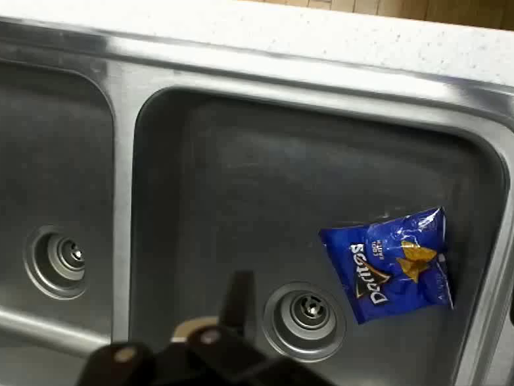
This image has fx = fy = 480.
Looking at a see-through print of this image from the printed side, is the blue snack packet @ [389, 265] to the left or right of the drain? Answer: right
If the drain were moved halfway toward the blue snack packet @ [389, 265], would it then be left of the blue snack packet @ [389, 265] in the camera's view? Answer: yes
